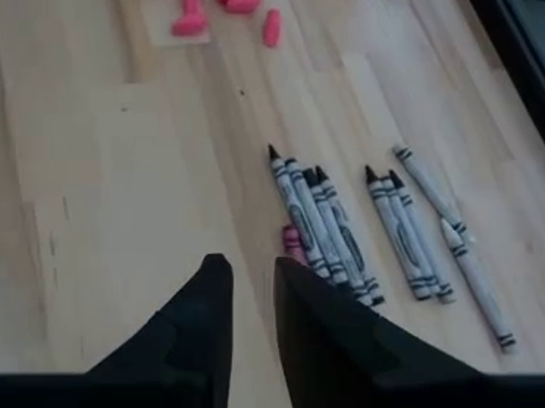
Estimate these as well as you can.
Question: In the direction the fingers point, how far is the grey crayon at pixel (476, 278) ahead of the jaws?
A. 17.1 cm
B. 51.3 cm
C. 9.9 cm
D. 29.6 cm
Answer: A

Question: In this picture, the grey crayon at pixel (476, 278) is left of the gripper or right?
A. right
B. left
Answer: A

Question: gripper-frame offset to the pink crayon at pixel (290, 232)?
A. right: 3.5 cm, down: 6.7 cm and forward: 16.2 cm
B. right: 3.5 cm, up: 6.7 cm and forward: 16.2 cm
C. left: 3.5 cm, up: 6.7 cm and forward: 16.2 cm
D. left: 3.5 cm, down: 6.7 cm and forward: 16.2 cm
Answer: A

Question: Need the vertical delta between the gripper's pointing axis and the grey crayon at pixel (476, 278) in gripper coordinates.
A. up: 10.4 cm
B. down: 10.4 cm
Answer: B

